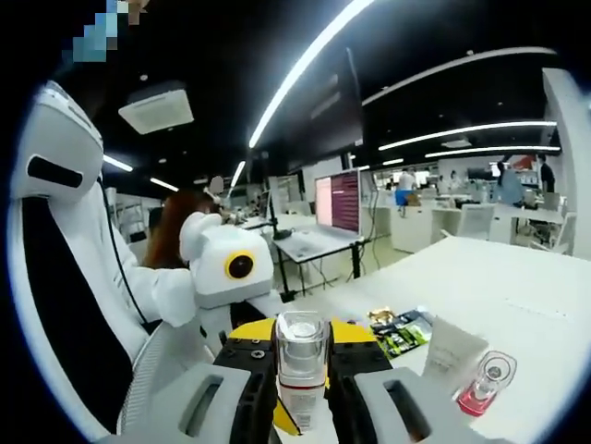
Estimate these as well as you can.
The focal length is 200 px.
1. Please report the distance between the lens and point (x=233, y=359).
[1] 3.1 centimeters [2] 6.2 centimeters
2
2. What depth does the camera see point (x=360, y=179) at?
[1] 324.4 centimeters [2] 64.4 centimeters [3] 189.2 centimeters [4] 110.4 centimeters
2
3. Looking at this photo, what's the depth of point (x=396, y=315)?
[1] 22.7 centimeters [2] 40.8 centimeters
2
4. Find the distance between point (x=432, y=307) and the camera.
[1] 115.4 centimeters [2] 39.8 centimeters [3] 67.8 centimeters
2
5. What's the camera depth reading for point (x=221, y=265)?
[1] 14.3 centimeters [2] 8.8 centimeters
1
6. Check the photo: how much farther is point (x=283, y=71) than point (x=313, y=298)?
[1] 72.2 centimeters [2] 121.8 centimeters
2
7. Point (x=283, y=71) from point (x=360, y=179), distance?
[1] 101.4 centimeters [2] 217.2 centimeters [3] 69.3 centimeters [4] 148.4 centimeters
2
